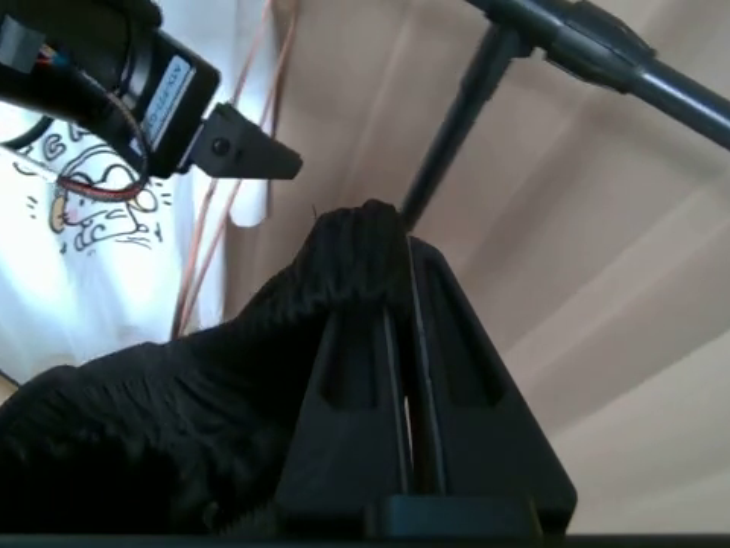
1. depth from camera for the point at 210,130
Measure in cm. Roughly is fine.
25 cm, roughly.
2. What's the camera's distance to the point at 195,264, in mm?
769 mm, roughly.
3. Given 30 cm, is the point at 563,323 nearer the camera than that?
nope
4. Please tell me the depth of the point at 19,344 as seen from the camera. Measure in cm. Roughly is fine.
It's 78 cm away.
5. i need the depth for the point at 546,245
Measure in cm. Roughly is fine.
Estimated at 61 cm.
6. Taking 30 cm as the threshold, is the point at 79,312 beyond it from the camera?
yep
